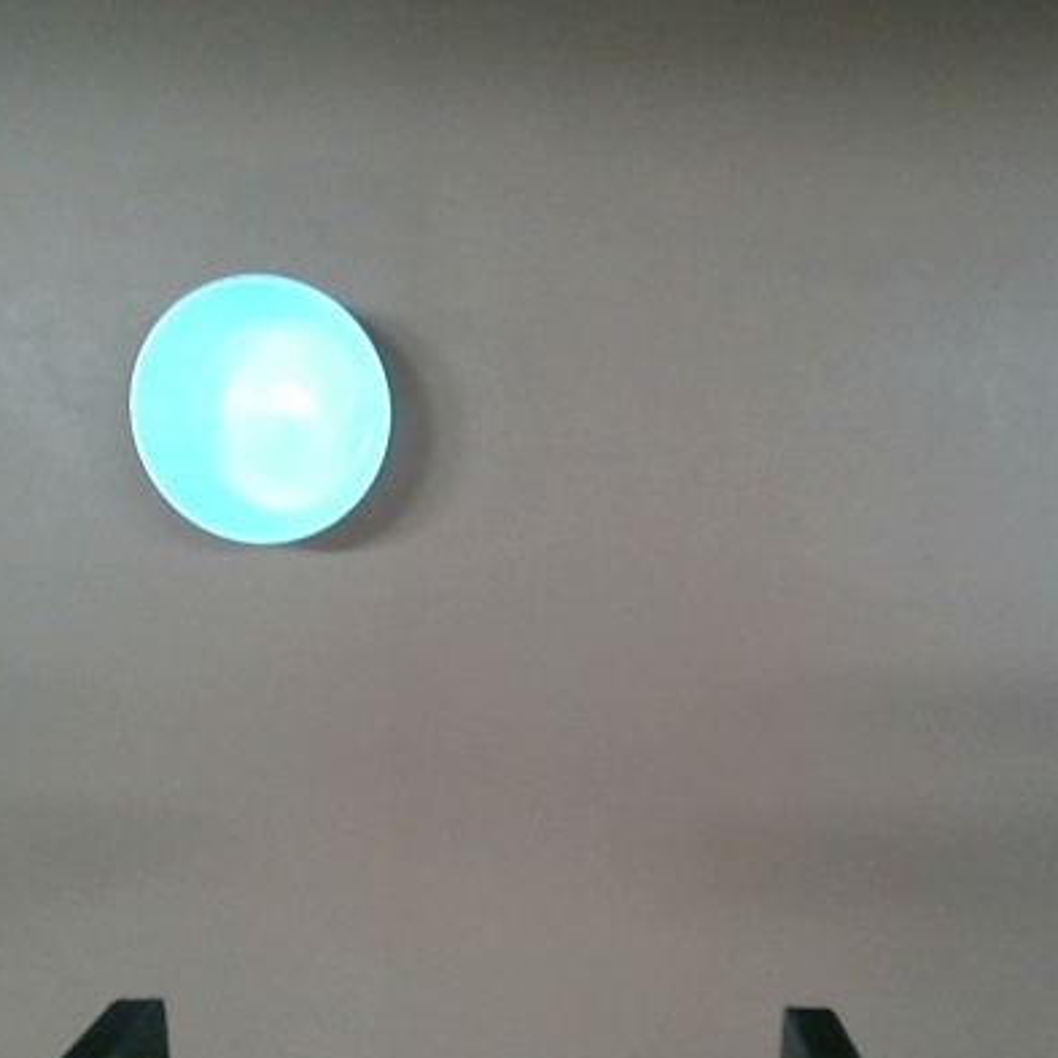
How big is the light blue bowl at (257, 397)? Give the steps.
Actual span ≈ 12.2 cm
Edge pixels: (259, 275), (259, 542)
Apparent span = 542 − 275 = 267 px
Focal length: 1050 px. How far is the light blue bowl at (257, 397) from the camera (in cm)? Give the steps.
Distance from the camera = focal length × actual span / apparent span = 1050 × 12.2 / 267 = 48.0 cm
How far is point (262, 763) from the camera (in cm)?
54.6
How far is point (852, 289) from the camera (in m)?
0.50
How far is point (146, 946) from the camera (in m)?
0.56
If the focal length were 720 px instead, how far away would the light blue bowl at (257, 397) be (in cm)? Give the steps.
Distance from the camera = focal length × actual span / apparent span = 720 × 12.2 / 267 = 32.9 cm
